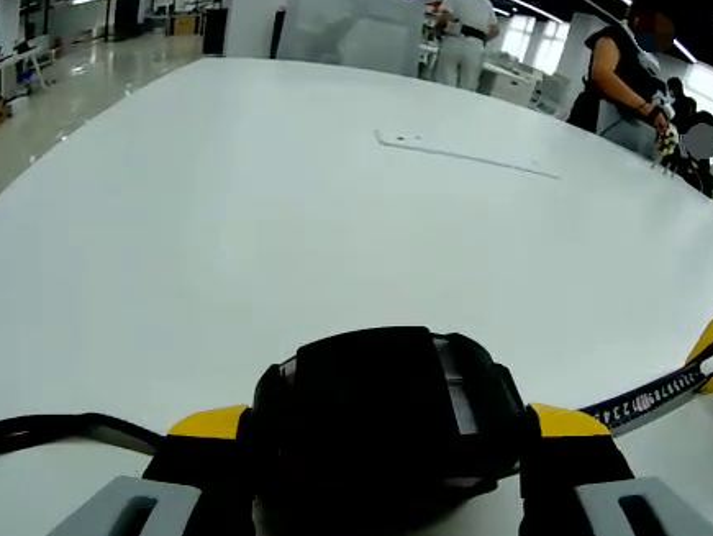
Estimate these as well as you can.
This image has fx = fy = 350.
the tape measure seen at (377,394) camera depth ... 8 centimeters.
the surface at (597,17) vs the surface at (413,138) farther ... The surface at (597,17).
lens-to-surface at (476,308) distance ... 23 centimeters.
